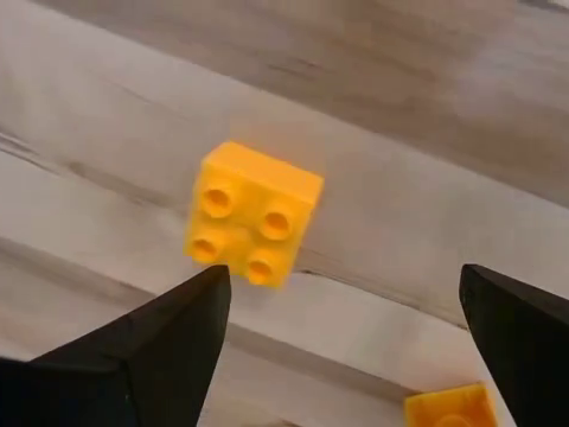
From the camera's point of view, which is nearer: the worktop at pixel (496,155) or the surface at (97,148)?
the worktop at pixel (496,155)
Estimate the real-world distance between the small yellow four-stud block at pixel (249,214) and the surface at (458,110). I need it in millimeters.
62 mm
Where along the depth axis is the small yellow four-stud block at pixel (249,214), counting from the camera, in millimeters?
100 mm
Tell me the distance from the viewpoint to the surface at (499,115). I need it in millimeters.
97 mm
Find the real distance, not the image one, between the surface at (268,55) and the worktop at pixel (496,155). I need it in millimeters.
68 mm
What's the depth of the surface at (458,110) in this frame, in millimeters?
99 mm
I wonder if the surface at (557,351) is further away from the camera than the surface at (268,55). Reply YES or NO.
NO
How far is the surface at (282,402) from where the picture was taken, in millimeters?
166 mm
